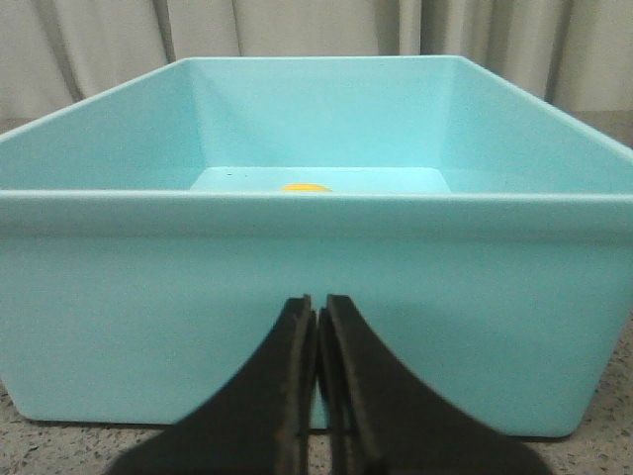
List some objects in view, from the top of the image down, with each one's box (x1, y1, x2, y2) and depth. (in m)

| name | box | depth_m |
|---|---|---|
| beige curtain | [0, 0, 633, 120] | 0.650 |
| light blue plastic bin | [0, 56, 633, 436] | 0.141 |

